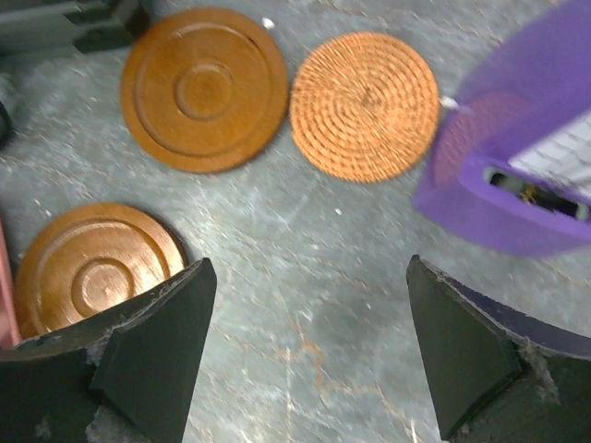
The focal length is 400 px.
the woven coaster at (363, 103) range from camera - 25 cm
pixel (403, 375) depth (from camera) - 25 cm
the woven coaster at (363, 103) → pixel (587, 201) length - 14 cm
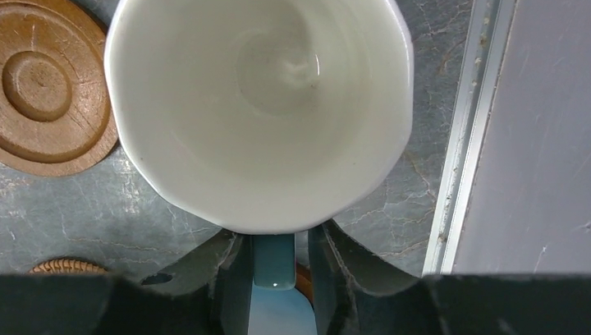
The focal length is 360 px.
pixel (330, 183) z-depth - 11 cm
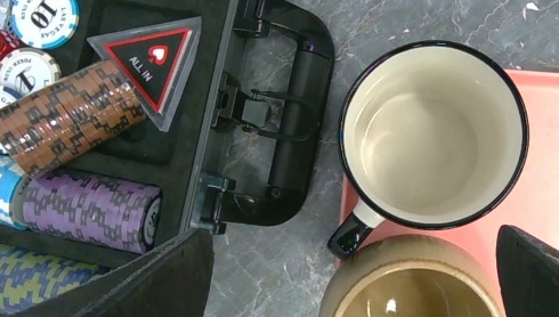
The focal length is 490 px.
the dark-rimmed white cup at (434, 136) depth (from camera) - 30 cm
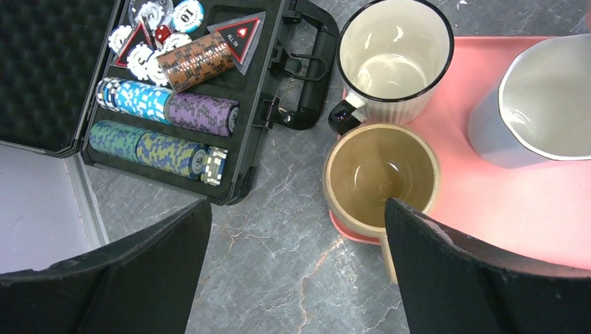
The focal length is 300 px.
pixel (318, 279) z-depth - 32 cm
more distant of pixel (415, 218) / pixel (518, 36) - pixel (518, 36)
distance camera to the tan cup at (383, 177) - 31 cm
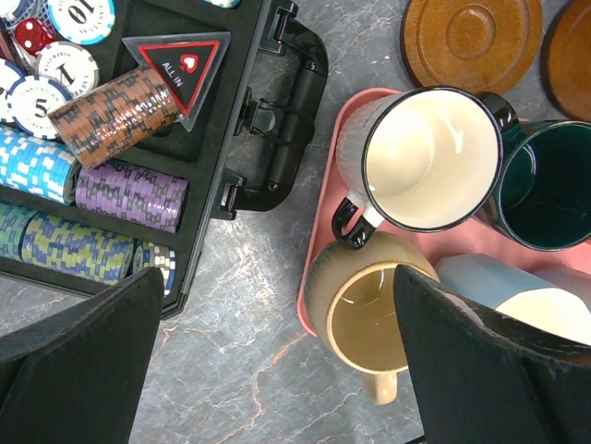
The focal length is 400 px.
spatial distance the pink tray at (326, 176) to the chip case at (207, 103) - 11 cm
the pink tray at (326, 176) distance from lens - 33 cm
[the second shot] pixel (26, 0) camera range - 19 cm
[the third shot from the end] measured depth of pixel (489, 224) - 30 cm
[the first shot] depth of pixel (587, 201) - 18 cm
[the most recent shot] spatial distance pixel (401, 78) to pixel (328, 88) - 6 cm
